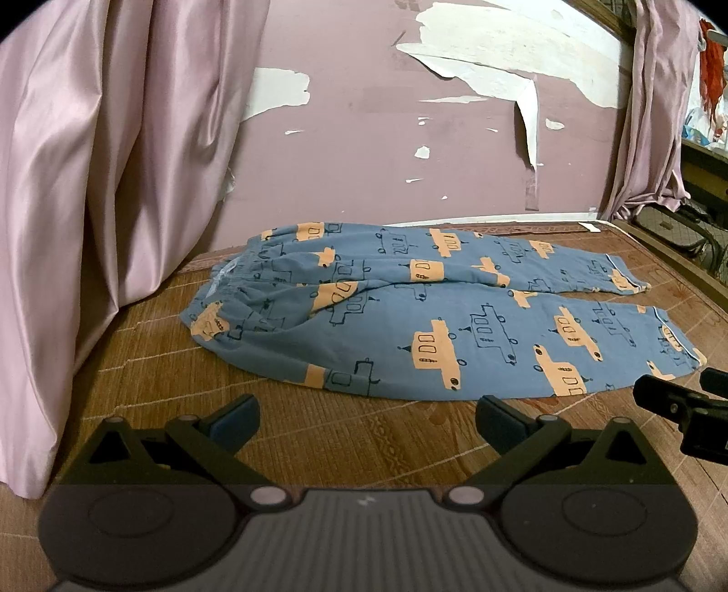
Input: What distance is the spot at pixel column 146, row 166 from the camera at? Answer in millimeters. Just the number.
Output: 311
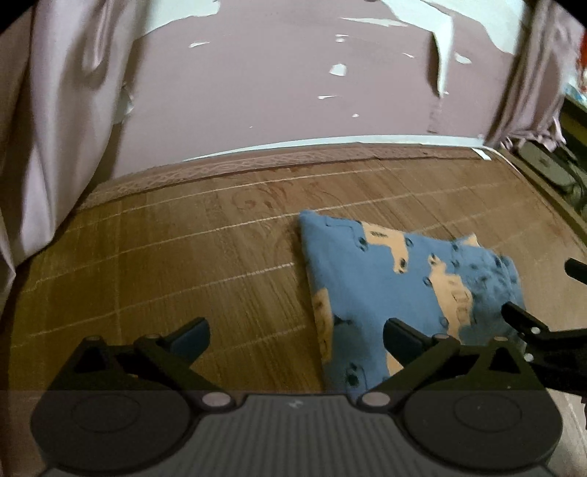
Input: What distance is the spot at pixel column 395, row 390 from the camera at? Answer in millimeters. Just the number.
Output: 62
